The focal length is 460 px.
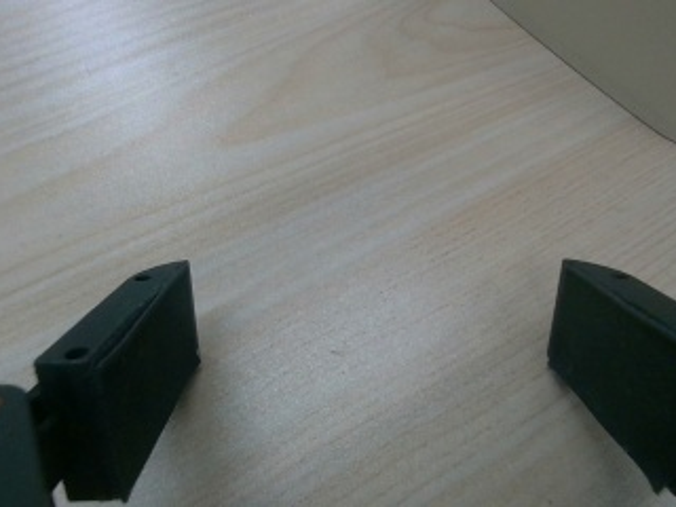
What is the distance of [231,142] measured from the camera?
132mm

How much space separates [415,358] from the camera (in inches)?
4.02

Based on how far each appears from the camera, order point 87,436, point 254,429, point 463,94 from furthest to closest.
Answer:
point 463,94 → point 254,429 → point 87,436

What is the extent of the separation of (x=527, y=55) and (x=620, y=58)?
0.029 m

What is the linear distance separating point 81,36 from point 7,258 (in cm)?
8.6

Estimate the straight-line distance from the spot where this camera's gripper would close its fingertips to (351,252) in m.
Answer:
0.010

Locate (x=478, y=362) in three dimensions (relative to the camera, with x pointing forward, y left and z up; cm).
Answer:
(10.2, -3.1, -2.4)

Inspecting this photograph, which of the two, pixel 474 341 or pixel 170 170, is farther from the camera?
pixel 170 170

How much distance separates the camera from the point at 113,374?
0.201ft

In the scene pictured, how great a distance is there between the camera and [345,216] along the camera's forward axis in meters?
0.120

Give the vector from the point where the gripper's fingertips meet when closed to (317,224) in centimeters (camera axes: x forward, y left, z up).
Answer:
(0.6, 1.5, 1.4)

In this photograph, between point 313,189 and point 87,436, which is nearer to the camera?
point 87,436

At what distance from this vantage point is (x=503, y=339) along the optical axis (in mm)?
104

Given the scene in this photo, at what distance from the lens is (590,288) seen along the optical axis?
78mm

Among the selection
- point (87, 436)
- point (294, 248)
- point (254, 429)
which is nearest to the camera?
point (87, 436)

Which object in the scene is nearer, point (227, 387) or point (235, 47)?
point (227, 387)

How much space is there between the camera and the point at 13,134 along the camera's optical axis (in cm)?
13.2

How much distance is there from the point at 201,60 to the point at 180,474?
123 millimetres

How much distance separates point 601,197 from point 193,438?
119 millimetres

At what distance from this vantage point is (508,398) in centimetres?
9.8

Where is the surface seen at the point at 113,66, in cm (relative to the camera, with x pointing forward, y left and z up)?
(14.7, 7.3, 6.1)

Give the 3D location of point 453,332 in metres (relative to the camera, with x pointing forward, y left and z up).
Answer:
(0.105, -0.026, -0.018)

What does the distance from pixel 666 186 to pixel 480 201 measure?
53mm

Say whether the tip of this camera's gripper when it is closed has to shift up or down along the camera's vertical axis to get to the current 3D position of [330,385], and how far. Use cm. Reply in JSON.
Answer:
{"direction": "down", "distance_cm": 2.2}

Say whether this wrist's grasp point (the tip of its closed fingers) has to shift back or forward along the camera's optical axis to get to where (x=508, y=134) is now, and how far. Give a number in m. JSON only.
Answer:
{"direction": "forward", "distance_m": 0.023}

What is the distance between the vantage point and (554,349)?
0.098 metres
